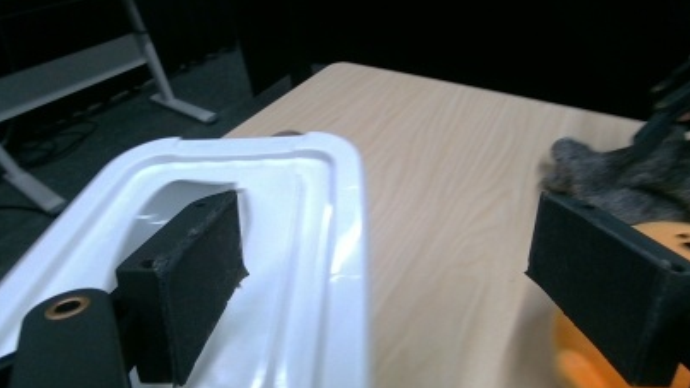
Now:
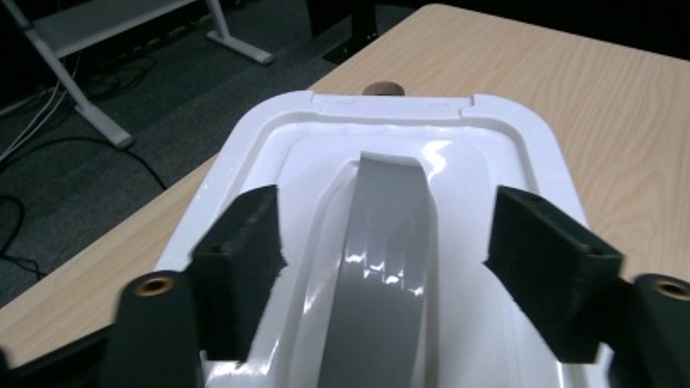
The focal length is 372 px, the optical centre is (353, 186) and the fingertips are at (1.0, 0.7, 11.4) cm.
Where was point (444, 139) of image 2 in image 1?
[278, 169]
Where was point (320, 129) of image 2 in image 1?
[179, 167]
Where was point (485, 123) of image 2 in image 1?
[311, 154]
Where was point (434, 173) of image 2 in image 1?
[265, 196]
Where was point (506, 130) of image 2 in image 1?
[326, 158]
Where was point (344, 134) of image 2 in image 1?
[198, 170]
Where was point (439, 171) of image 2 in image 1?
[269, 194]
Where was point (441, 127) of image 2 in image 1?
[277, 159]
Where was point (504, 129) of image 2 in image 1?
[325, 157]
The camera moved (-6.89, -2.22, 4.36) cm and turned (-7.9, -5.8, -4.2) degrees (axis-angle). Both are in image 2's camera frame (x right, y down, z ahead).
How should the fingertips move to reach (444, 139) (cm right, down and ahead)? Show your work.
In image 1: (278, 169)
Lens distortion: small
Corrected for the turn = (278, 169) rotated by (7.9, 5.8, 4.2) degrees = (319, 113)
Disparity in x = 319 - 444 = -125 px
Pixels from centre = 319 - 353 = -34 px
Depth = (focal length · move right - pixels from centre · move ahead) / disparity = (372 · (-6.89) - (-34) · 4.36) / (-125) = (-2563.08 - (-148.24)) / (-125) = -2414.84 / (-125) = 19.3 cm
Right of the camera = (x - centre x) · depth / focal length = (444 - 353) · 19.3 / 372 = 4.7 cm
Down from the camera = (y - centre y) · depth / focal length = (139 - 186) · 19.3 / 372 = -2.4 cm
From the fingertips = (right, down, depth) - fingertips = (4.7, -2.4, 19.3) - (1.0, 0.7, 11.4) = (3.7, -3.1, 7.9) cm
Would the fingertips close on that exact spot? no
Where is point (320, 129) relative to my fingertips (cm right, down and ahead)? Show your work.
In image 1: (179, 167)
Lens distortion: small
Corrected for the turn = (179, 167) rotated by (7.9, 5.8, 4.2) degrees = (224, 106)
Disparity in x = 224 - 320 = -96 px
Pixels from centre = 224 - 353 = -129 px
Depth = (focal length · move right - pixels from centre · move ahead) / disparity = (372 · (-6.89) - (-129) · 4.36) / (-96) = (-2563.08 - (-562.44)) / (-96) = -2000.64 / (-96) = 20.8 cm
Right of the camera = (x - centre x) · depth / focal length = (320 - 353) · 20.8 / 372 = -1.8 cm
Down from the camera = (y - centre y) · depth / focal length = (129 - 186) · 20.8 / 372 = -3.2 cm
From the fingertips = (right, down, depth) - fingertips = (-1.8, -3.2, 20.8) - (1.0, 0.7, 11.4) = (-2.8, -3.9, 9.4) cm
Would the fingertips close on that exact spot? no
